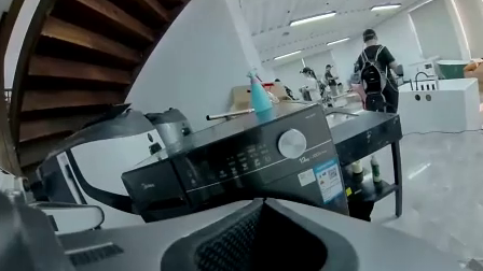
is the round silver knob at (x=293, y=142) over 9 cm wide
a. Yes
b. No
b
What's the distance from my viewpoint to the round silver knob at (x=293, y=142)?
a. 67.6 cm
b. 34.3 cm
b
